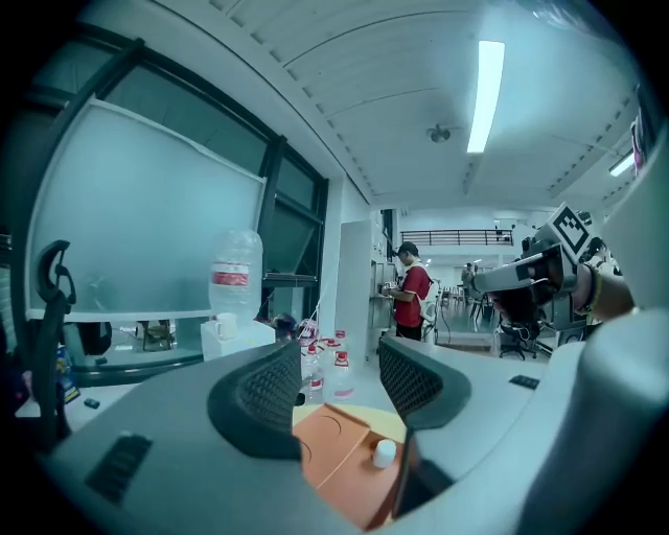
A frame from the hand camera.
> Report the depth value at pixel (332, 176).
around 82 in
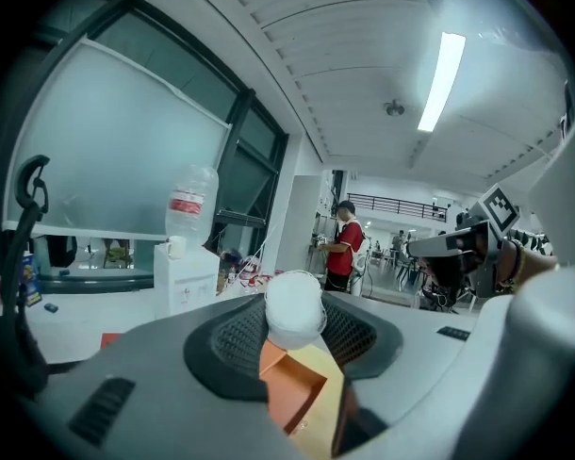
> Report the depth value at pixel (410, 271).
around 119 in
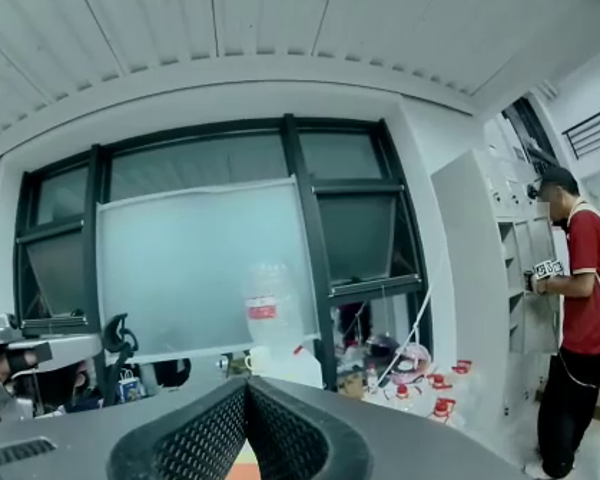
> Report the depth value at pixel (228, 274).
around 56 in
